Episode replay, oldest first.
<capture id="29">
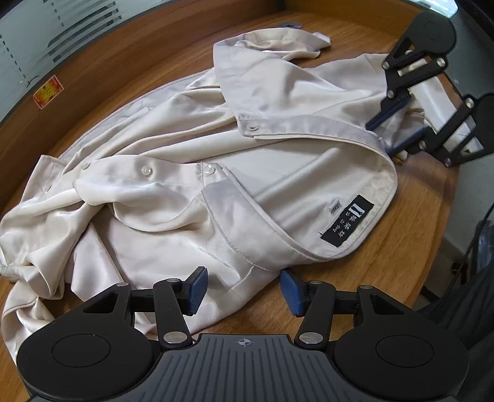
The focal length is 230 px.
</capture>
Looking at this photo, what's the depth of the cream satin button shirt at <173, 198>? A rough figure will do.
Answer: Maybe 193 millimetres.
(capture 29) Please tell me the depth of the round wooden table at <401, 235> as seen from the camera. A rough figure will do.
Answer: About 158 millimetres from the camera.
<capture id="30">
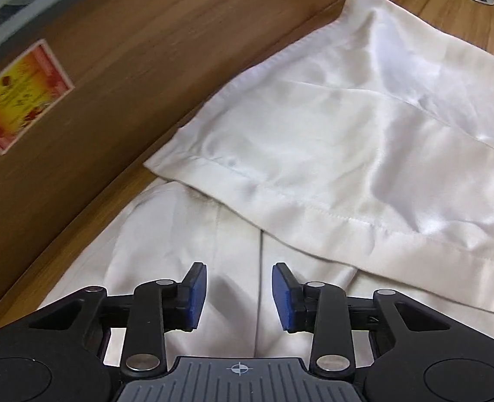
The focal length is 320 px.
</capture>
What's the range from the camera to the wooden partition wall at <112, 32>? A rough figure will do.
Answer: Looks like 187 millimetres.
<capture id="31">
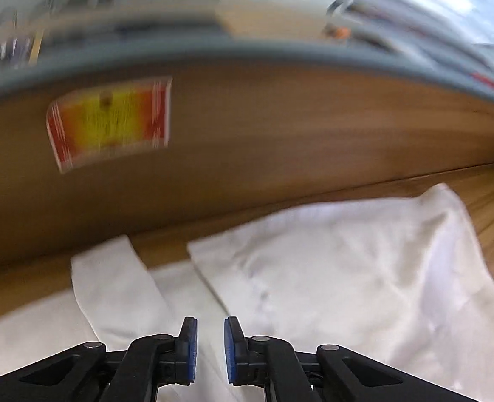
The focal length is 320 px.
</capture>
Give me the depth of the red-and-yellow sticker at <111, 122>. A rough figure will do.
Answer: Maybe 148 millimetres.
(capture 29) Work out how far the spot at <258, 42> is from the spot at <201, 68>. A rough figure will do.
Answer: 118 millimetres
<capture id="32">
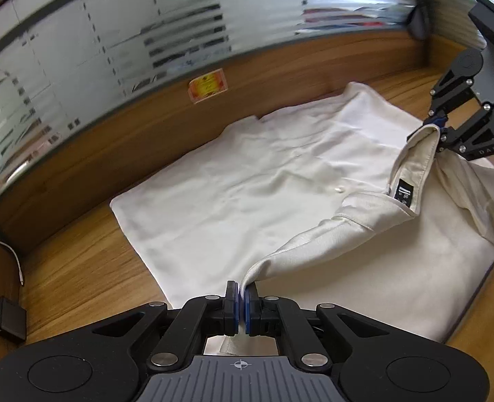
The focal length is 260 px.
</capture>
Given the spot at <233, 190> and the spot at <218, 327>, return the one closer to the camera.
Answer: The spot at <218, 327> is nearer the lens.
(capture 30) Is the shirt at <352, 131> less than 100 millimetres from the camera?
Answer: no
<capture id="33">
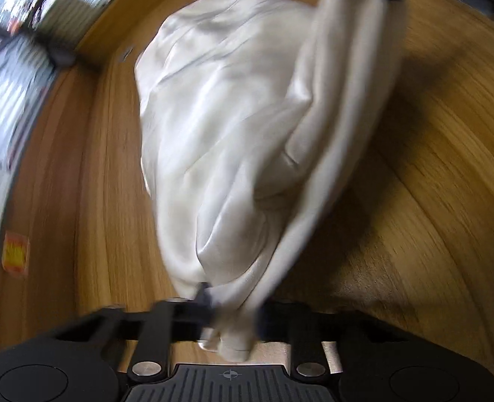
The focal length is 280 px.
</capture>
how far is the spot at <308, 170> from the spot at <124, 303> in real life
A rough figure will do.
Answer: About 259 millimetres apart.
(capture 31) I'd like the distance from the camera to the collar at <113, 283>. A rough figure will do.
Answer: About 179 millimetres from the camera.
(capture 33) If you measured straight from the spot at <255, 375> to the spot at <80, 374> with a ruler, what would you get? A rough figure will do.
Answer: ~42 millimetres
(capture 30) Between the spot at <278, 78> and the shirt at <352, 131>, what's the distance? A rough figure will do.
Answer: 79 millimetres or so.
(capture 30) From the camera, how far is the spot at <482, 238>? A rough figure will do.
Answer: I'd say 147 millimetres.
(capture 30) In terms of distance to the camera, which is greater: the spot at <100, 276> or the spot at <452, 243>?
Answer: the spot at <100, 276>
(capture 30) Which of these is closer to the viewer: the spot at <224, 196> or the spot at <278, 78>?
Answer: That's the spot at <224, 196>.
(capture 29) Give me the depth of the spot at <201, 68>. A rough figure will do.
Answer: It's about 348 millimetres away.
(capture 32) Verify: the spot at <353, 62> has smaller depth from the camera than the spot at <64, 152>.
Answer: no
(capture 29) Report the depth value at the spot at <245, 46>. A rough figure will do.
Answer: That's 338 millimetres.
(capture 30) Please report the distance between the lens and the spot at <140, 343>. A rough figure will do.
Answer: It's 68 millimetres away.
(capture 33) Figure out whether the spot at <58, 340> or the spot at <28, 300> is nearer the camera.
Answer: The spot at <58, 340>.
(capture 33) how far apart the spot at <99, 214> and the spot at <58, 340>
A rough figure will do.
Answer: The distance is about 367 millimetres.
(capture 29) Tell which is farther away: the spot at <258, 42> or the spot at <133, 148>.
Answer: The spot at <258, 42>, I'd say.
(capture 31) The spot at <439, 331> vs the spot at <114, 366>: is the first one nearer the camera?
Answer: no
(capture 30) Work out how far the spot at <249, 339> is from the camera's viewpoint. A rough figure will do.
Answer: I'd say 147 millimetres.
